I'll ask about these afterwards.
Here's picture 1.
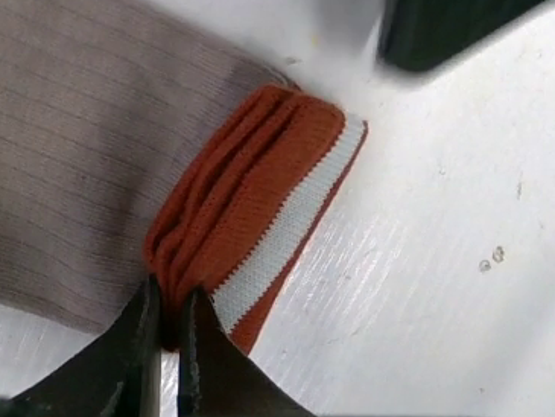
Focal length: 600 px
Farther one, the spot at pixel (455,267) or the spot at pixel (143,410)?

The spot at pixel (455,267).

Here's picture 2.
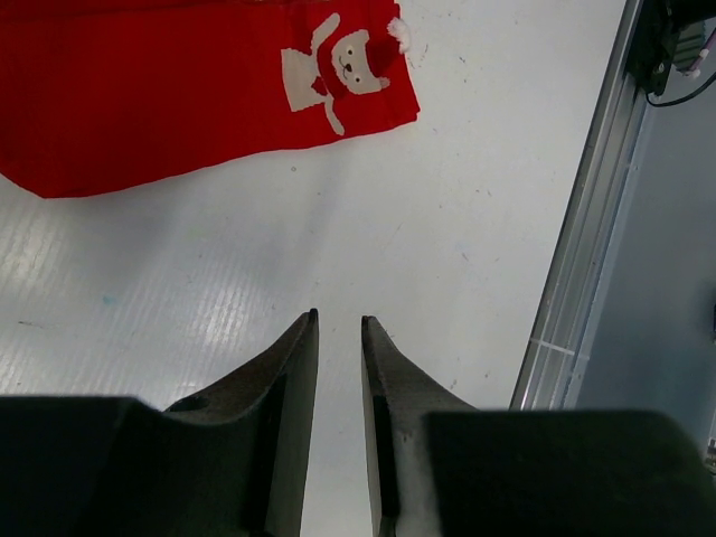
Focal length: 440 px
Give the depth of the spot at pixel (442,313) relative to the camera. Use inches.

Around 14.1 inches.

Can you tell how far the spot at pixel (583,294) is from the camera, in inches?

Around 18.1 inches.

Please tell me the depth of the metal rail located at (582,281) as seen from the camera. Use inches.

Around 18.0 inches.

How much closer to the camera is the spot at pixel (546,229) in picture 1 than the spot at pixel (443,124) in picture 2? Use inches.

6.0 inches.

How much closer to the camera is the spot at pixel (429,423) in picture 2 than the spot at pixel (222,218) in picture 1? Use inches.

4.1 inches.

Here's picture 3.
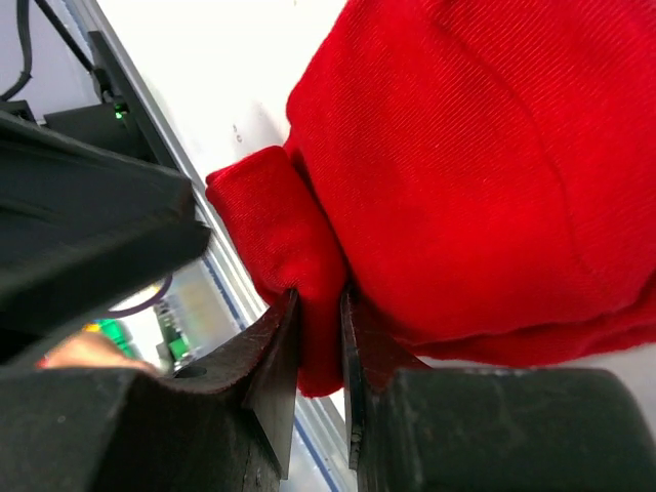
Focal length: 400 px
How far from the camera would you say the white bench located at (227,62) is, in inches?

Around 6.8 inches.

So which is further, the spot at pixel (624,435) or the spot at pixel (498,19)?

The spot at pixel (498,19).

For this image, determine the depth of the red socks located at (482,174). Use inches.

Around 3.2 inches.

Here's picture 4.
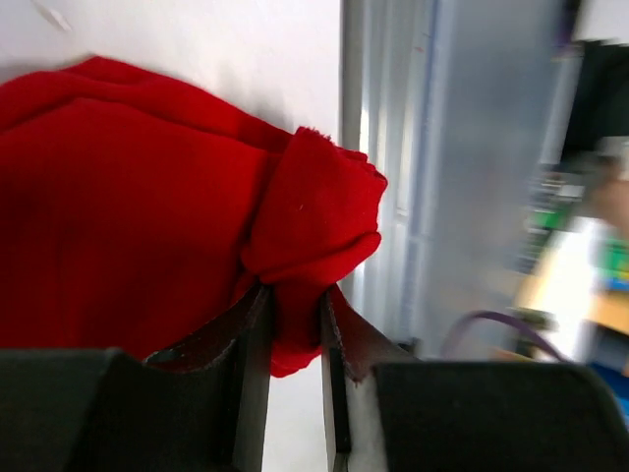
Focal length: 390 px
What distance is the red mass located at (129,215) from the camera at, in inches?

Around 4.1 inches.

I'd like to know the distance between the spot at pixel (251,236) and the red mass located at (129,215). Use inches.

Around 1.4 inches.

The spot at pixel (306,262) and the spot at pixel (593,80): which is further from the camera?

The spot at pixel (593,80).

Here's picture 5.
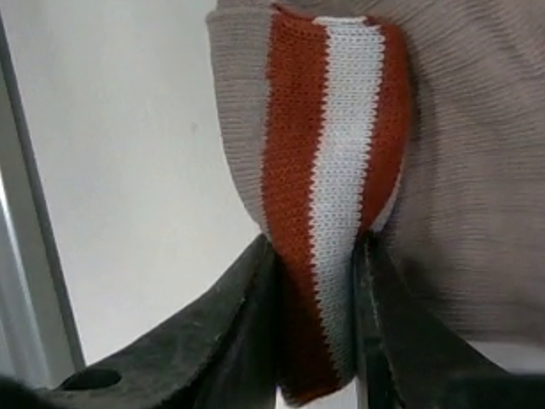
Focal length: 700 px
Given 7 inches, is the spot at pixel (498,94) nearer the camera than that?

Yes.

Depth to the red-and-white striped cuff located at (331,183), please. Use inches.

Around 5.2 inches.

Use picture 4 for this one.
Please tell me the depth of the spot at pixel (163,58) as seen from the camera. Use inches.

Around 4.2 inches.

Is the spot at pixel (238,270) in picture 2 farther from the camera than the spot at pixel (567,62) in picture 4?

No.

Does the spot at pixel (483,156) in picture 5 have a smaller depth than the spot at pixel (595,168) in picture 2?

Yes.

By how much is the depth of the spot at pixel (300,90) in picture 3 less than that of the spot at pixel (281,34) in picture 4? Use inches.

0.9 inches.

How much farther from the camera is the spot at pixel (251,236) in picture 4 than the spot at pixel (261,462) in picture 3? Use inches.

2.0 inches.

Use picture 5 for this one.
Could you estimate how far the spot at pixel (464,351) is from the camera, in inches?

Around 3.2 inches.

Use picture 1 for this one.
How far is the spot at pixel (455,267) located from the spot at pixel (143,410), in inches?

Around 5.0 inches.

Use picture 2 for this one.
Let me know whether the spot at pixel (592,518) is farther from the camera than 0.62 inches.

Yes.

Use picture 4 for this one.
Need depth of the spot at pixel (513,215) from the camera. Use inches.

Around 18.9 inches.

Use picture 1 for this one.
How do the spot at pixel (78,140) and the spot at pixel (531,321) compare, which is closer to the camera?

The spot at pixel (78,140).

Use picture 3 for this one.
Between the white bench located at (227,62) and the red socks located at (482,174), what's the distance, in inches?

Around 5.4 inches.

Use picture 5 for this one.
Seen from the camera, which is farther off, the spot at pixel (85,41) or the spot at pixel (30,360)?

The spot at pixel (30,360).

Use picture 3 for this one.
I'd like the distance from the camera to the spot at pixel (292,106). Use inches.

Around 4.8 inches.

